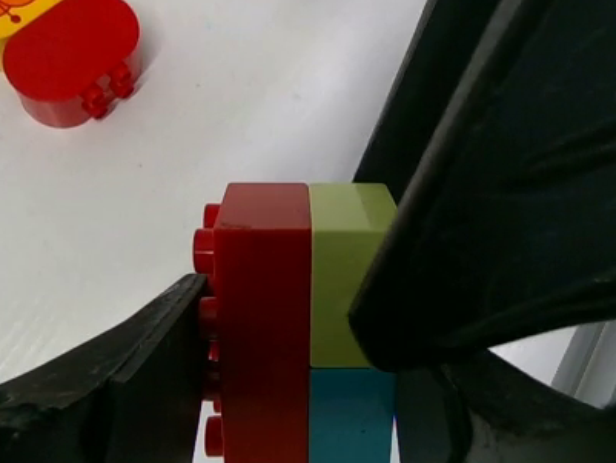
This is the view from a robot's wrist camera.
the surface at x=243, y=453 distance from lens (cm) ... 13.3
the surface at x=343, y=89 distance from lens (cm) ... 32.6
deeper object, the surface at x=539, y=14 vs the surface at x=271, y=346 ... surface at x=271, y=346
